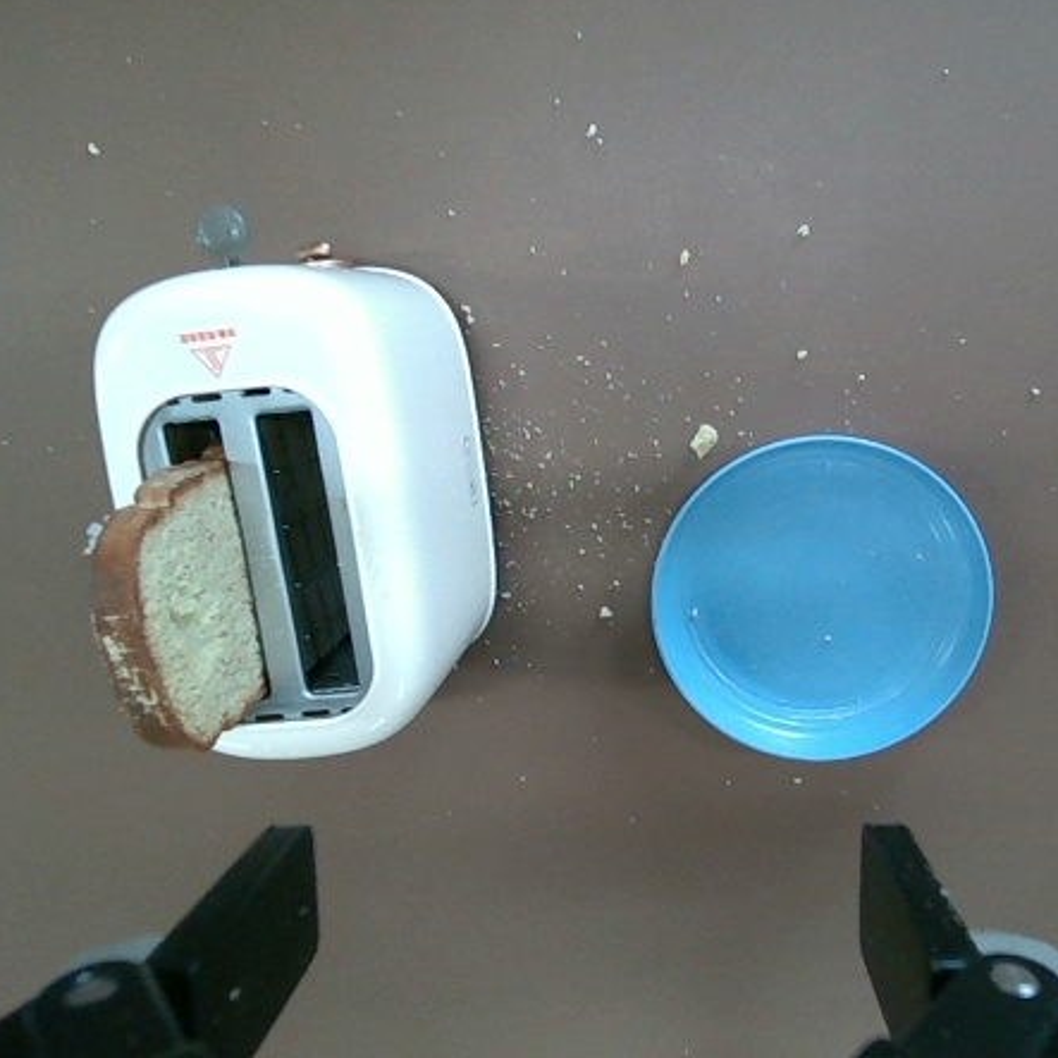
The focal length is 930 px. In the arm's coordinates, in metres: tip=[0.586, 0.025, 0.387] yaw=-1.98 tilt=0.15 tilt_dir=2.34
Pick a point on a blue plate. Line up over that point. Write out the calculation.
Blue plate: at (825, 569)
Going straight down, the gripper lands at: (669, 452)
Error right in the picture: about 0.092 m
Error up in the picture: about -0.070 m
Picture right, in the arm's axes = (cos(yaw), sin(yaw)) = (cos(-1.98), sin(-1.98)) = (-0.398, -0.917)
Picture up, in the arm's axes = (-sin(yaw), cos(yaw)) = (0.917, -0.398)
Move = error right * picture right + error up * picture up = 0.092 * (-0.398, -0.917) + (-0.070) * (0.917, -0.398) = (-0.101, -0.057) m
Goal = tip + move = (0.586, 0.025) + (-0.101, -0.057) = (0.485, -0.032) m
Distance to move = sqrt((-0.101)^2 + (-0.057)^2) = 0.116 m
Lined up before moving (within 0.02 m)? 0.116 >= 0.02, so no
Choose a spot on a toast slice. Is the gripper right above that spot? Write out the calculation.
Toast slice: at (177, 634)
Going straight down, the gripper lands at: (669, 452)
Error right in the picture: about -0.183 m
Error up in the picture: about -0.031 m
Picture right, in the arm's axes = (cos(yaw), sin(yaw)) = (cos(-1.98), sin(-1.98)) = (-0.398, -0.917)
Picture up, in the arm's axes = (-sin(yaw), cos(yaw)) = (0.917, -0.398)
Move = error right * picture right + error up * picture up = -0.183 * (-0.398, -0.917) + (-0.031) * (0.917, -0.398) = (0.044, 0.180) m
Goal = tip + move = (0.586, 0.025) + (0.044, 0.180) = (0.630, 0.205) m
Distance to move = sqrt(0.044^2 + 0.180^2) = 0.185 m
Lined up (within 0.02 m)? 0.185 >= 0.02, so no
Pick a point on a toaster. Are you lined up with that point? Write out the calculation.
Toaster: at (321, 366)
Going straight down, the gripper lands at: (669, 452)
Error right in the picture: about -0.140 m
Error up in the picture: about 0.066 m
Picture right, in the arm's axes = (cos(yaw), sin(yaw)) = (cos(-1.98), sin(-1.98)) = (-0.398, -0.917)
Picture up, in the arm's axes = (-sin(yaw), cos(yaw)) = (0.917, -0.398)
Move = error right * picture right + error up * picture up = -0.140 * (-0.398, -0.917) + 0.066 * (0.917, -0.398) = (0.116, 0.102) m
Goal = tip + move = (0.586, 0.025) + (0.116, 0.102) = (0.702, 0.127) m
Distance to move = sqrt(0.116^2 + 0.102^2) = 0.154 m
Lined up (within 0.02 m)? 0.154 >= 0.02, so no
